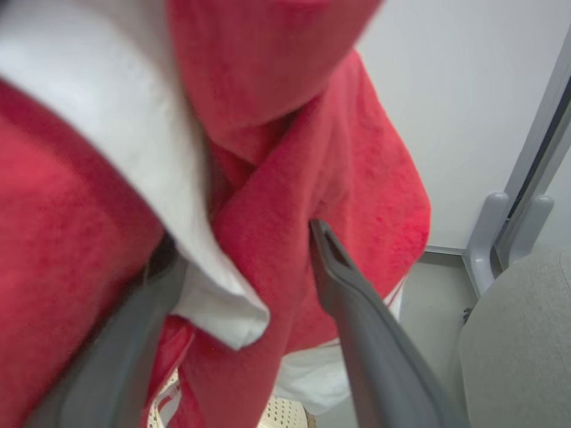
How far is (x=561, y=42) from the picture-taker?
458mm

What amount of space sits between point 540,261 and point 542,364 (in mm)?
136

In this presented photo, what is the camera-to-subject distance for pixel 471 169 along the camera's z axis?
0.606 m

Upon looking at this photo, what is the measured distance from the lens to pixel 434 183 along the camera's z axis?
0.639 metres

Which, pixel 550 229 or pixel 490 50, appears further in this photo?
pixel 550 229

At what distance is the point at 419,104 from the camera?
21.79 inches

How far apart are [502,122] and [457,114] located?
78 millimetres

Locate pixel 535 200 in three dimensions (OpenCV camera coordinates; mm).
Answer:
(496, -27, 614)

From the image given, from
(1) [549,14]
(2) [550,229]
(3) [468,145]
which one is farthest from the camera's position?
(2) [550,229]

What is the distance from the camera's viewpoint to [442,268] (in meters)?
0.784

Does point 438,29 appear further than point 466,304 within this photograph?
No

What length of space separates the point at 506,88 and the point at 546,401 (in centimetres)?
46.8

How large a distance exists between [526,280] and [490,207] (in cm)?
31.3

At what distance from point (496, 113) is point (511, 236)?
0.945ft

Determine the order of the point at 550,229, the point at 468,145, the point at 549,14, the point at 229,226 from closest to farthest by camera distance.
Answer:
1. the point at 229,226
2. the point at 549,14
3. the point at 468,145
4. the point at 550,229

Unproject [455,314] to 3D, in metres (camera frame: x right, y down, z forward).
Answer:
(0.373, 0.223, 0.676)

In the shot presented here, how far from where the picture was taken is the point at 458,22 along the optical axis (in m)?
0.470

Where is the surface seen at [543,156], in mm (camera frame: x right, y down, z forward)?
(474, -107, 567)

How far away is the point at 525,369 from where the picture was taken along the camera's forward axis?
31.6 centimetres

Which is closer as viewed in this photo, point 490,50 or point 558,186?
point 490,50

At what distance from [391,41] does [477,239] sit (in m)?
0.473

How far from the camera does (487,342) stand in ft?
1.316

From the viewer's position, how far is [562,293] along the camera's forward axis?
32.4cm
